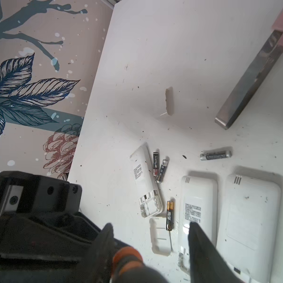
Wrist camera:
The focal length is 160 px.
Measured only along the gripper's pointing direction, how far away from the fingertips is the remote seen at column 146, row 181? ~176 mm
